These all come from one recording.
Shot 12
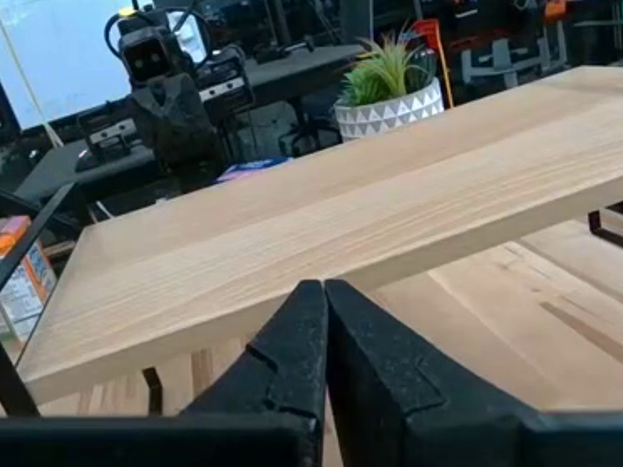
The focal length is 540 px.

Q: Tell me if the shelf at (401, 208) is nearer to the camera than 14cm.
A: No.
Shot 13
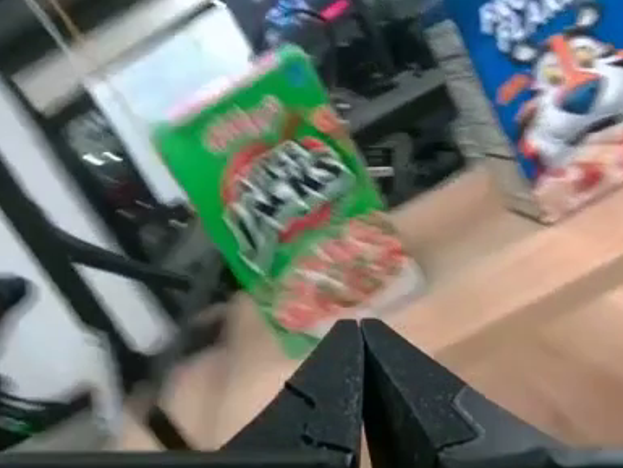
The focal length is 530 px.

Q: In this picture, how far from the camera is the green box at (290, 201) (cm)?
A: 22.7cm.
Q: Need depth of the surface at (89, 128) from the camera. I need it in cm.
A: 350.5cm.
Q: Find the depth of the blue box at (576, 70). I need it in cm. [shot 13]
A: 22.3cm.
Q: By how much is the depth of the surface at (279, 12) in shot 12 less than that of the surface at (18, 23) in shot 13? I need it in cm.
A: 176.5cm.
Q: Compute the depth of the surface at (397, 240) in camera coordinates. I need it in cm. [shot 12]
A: 23.1cm.
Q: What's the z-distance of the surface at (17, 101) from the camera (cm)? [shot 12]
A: 296.7cm.
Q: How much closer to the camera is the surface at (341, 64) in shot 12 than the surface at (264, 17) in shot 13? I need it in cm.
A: 27.9cm.
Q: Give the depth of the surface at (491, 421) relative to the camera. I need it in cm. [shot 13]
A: 6.4cm.
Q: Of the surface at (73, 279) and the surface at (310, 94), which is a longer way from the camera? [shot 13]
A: The surface at (73, 279).
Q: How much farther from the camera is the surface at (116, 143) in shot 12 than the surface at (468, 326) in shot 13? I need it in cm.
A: 88.8cm.
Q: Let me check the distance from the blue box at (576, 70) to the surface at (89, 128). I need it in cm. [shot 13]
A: 369.8cm.
